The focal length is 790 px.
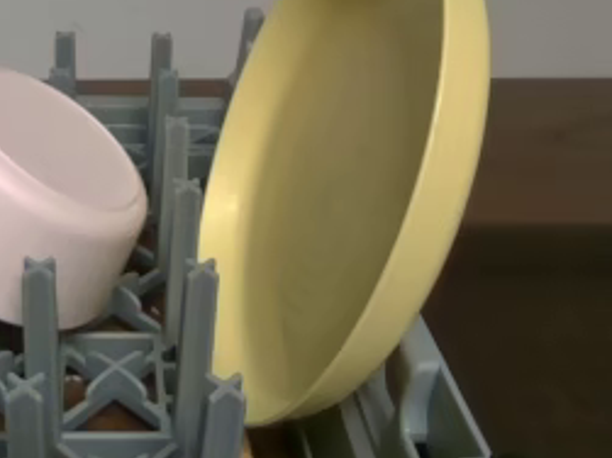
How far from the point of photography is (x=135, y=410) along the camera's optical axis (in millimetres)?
306

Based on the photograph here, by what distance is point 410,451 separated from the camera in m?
0.223

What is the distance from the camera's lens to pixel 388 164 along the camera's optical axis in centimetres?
27.3

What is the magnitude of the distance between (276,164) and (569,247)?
19.1 cm

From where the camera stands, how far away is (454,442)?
0.213m

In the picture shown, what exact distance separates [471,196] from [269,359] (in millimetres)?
245

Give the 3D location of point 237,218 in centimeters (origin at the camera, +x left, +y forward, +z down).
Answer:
(3.2, 36.1, -0.5)

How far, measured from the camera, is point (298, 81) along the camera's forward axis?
0.350 m

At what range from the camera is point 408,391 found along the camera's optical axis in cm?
22.4

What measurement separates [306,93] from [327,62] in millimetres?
17

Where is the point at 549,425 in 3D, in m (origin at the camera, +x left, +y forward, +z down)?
(-0.096, 0.352, 0.080)

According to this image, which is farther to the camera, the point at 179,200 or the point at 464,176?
the point at 179,200

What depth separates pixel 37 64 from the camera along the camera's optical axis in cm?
57.7

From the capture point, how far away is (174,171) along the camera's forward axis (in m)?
0.350

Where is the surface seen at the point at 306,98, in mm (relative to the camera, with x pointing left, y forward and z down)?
(1, 342, -55)

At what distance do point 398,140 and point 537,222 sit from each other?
0.813 feet

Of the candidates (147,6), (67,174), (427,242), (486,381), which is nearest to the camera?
(427,242)

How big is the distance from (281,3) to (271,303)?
127 millimetres

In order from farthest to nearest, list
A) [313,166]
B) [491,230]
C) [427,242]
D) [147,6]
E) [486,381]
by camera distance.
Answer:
[147,6] → [491,230] → [486,381] → [313,166] → [427,242]

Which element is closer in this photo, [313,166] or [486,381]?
[313,166]

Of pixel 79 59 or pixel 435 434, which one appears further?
pixel 79 59

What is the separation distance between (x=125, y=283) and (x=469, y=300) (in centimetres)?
17.4

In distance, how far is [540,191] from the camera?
53.6cm
